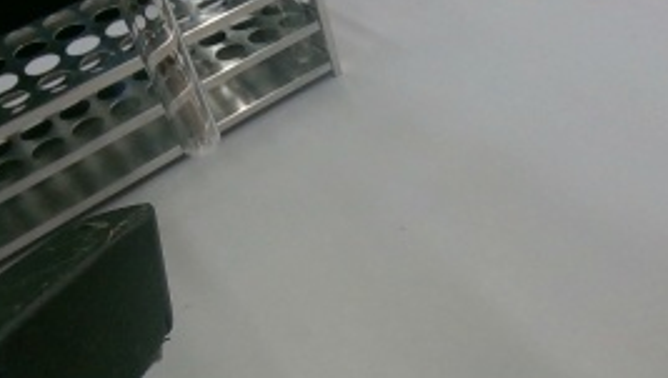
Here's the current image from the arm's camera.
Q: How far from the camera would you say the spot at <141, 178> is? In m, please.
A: That's 0.349 m.
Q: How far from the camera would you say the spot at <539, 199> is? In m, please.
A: That's 0.267 m.
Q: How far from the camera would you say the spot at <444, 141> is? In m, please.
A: That's 0.313 m.
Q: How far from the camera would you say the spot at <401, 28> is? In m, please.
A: That's 0.408 m.
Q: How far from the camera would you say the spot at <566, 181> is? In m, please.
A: That's 0.271 m.
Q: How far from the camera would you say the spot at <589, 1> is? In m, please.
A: That's 0.384 m.
